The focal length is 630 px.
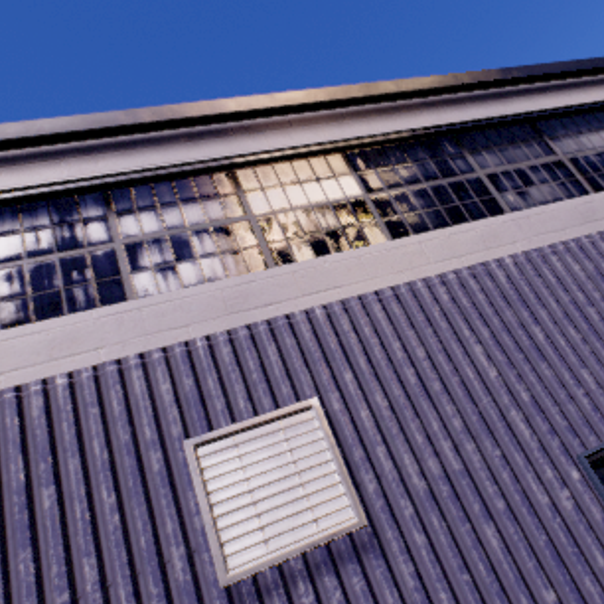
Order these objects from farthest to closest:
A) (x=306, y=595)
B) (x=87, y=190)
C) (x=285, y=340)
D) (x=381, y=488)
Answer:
(x=87, y=190) > (x=285, y=340) > (x=381, y=488) > (x=306, y=595)

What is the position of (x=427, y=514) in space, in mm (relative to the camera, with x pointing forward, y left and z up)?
(4584, -915, -1483)

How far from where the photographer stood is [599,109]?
785cm

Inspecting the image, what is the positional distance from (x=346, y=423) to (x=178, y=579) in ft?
4.87

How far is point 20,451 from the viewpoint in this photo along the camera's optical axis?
4.71 meters

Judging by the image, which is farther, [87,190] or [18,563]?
[87,190]

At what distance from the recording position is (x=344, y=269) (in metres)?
5.79

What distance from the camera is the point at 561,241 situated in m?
6.20

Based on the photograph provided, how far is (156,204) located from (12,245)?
1.23 metres

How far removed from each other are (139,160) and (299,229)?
66.7 inches

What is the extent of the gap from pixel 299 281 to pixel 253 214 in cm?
102

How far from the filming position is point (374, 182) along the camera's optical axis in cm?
668

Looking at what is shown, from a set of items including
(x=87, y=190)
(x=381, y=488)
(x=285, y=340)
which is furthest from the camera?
(x=87, y=190)

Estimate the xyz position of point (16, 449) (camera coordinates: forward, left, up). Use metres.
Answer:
(4.71, 1.85, -0.94)

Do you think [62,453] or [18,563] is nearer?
[18,563]

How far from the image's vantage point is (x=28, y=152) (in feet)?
20.7

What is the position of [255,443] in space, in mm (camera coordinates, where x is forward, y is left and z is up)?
(4791, 295, -986)

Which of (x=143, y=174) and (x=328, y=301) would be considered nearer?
(x=328, y=301)

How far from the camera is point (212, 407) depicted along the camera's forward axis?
4953 mm

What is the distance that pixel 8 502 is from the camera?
4.52 m

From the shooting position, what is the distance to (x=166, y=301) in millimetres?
5465

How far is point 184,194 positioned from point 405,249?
2.23m

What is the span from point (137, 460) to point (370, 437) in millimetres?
1635
